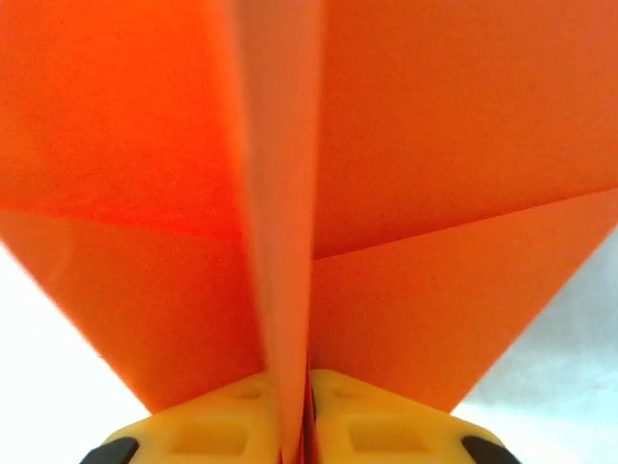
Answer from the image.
Q1. What's the distance from my viewpoint to the spot at 539,80 (mm)? No need to be exact. Tell me briefly.
A1. About 73 mm.

Q2. Tell me how far into the scene the spot at 495,230 sits, measured from the camera. Give it in mm. No need to be exact. Tell me briefly.
A2. Looks like 81 mm.

Q3. How far into the scene is the spot at 298,211, counting from the camera (mm)? No need to be exact. Tell me briefly.
A3. It's about 82 mm away.

Q4. Range to the spot at 562,282 (mm)? No need to be exact. Tell me briefly.
A4. Approximately 82 mm.

Q5. What's the depth to the spot at 107,321 (mm)? No need to be exact. Tell me briefly.
A5. Roughly 83 mm.

Q6. Depth to the spot at 399,316, please. Give it in mm. No need to be exact. Tell me briefly.
A6. About 86 mm.

Q7. Please tell me the depth of the spot at 109,31 as seen from the camera. Give it in mm. No need to be exact. Tell me briefly.
A7. I'd estimate 78 mm.

